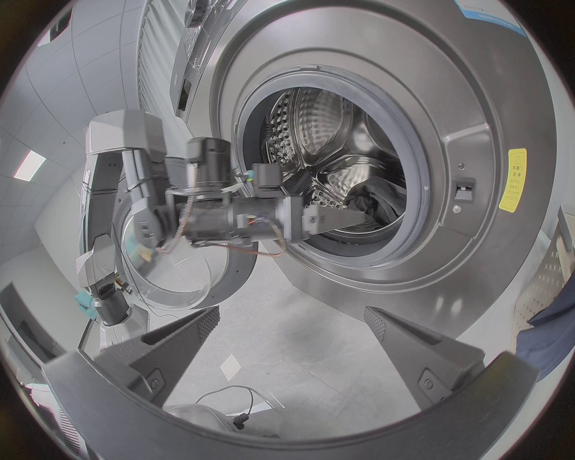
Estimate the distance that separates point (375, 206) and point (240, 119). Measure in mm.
Somewhere around 308 mm.
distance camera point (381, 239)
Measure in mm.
247 mm.
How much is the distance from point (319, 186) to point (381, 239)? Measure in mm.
Close to 387 mm.
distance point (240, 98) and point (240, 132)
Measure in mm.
I'd say 56 mm.
